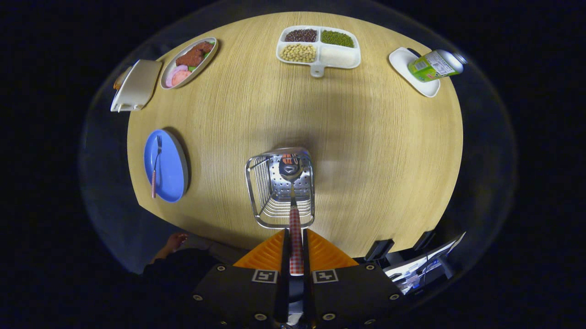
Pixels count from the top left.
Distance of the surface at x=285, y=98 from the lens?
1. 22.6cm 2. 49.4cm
1
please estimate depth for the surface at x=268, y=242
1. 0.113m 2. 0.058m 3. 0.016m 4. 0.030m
1
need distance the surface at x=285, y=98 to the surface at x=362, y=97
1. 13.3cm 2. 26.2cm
1
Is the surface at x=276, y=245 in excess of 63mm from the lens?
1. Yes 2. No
1
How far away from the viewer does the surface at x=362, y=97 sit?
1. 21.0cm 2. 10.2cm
1
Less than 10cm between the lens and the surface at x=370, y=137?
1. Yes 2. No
2
